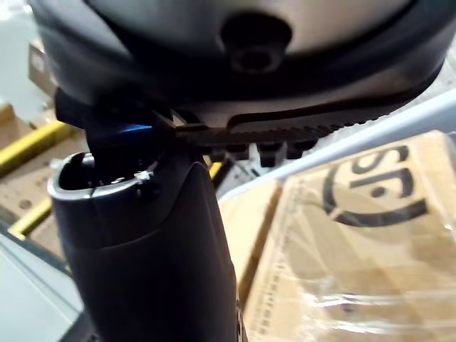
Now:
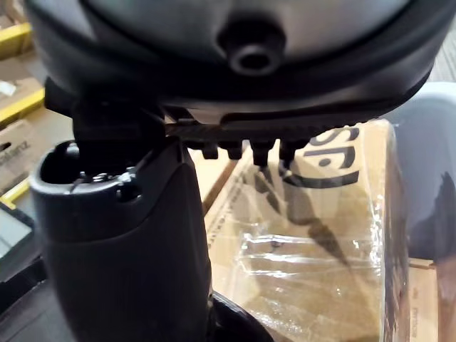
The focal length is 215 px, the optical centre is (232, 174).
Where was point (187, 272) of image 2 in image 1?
on the gripper
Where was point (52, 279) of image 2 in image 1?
on the gripper
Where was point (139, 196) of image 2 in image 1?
on the gripper
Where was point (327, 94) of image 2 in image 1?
on the gripper
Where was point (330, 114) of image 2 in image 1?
on the gripper
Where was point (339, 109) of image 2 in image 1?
on the gripper
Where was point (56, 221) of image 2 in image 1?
on the gripper
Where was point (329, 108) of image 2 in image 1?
on the gripper
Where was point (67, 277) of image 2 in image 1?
on the gripper
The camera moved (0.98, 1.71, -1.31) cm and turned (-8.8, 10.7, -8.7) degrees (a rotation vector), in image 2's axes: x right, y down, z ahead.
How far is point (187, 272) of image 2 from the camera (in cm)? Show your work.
Match in image 1: it moves with the camera, so can't triangulate
Estimated depth ≈ 6.0 cm
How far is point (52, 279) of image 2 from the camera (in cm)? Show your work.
Match in image 1: it moves with the camera, so can't triangulate
Estimated depth ≈ 5.1 cm
